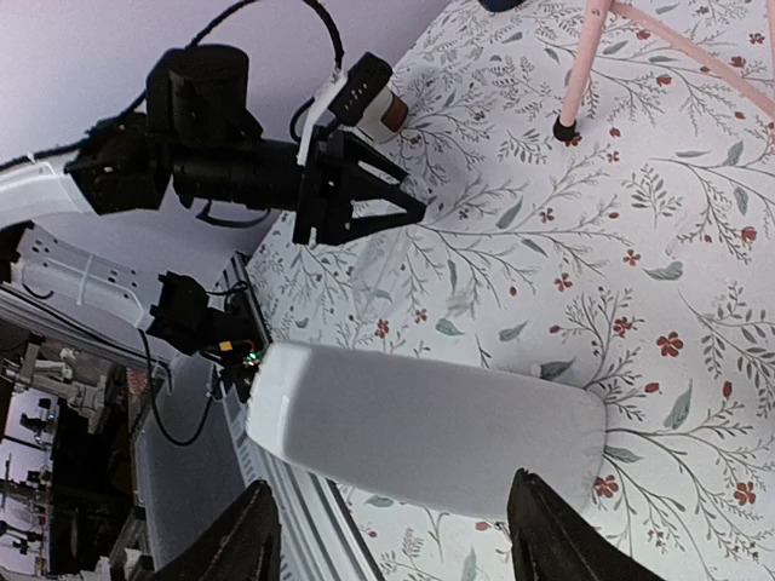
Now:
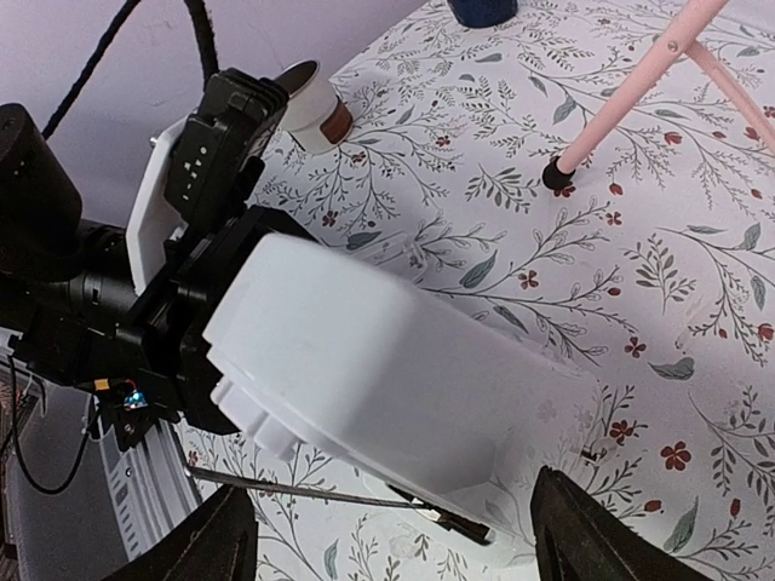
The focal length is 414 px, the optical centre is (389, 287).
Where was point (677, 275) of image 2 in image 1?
[666, 195]
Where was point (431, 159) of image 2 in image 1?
[471, 132]
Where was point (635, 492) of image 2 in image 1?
[636, 376]
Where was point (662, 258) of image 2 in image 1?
[654, 183]
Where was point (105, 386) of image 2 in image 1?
[229, 347]
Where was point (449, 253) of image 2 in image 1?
[487, 204]
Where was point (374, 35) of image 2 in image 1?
[419, 31]
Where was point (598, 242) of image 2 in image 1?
[601, 178]
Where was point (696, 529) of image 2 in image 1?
[692, 408]
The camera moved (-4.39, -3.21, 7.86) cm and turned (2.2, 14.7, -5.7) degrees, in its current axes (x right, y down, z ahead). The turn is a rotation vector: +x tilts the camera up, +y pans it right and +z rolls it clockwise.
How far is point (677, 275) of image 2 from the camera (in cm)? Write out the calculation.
Same point in image 1: (666, 195)
Lens distortion: too large to triangulate
Depth ≈ 21.5 cm
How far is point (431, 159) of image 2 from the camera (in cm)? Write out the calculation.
Same point in image 1: (471, 132)
Lens distortion: too large to triangulate
Depth ≈ 35.4 cm
